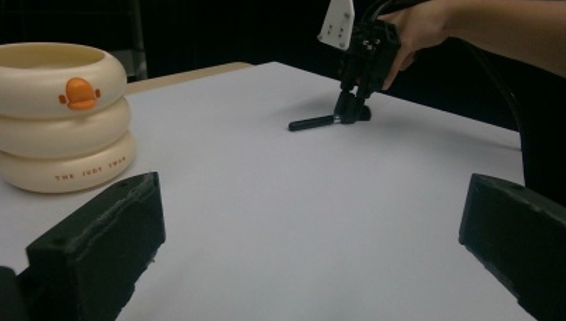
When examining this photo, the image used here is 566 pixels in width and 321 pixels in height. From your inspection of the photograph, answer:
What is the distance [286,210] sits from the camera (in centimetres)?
26.9

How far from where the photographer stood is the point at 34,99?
0.201 metres

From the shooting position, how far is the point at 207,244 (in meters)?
0.225

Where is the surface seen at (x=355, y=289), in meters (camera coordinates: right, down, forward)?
(0.050, 0.089, 0.209)

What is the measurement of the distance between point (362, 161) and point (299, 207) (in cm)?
12.6

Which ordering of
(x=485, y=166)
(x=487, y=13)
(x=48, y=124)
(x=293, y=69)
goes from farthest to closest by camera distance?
(x=293, y=69) → (x=485, y=166) → (x=487, y=13) → (x=48, y=124)

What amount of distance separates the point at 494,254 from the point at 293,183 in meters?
0.232

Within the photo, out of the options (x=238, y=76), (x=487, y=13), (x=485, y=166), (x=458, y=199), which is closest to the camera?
(x=458, y=199)

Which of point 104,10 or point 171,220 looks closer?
point 171,220

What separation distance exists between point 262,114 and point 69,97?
259 mm

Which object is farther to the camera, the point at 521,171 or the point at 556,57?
the point at 521,171

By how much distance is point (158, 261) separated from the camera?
0.207 metres

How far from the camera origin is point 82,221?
6.1 cm

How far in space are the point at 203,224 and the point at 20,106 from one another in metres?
0.146

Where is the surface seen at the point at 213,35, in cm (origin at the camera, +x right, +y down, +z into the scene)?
(-33.6, -60.1, 147.8)

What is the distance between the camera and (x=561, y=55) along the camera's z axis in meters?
0.339

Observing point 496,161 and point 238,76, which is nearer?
point 496,161

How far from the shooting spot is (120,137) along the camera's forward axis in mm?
266

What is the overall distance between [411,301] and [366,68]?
0.974 feet

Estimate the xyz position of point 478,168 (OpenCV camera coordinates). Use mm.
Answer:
(248, 10, 385)

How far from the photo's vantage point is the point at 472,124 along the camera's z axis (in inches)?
20.27

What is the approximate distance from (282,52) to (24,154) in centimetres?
115.7

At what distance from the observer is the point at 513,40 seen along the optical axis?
353 millimetres
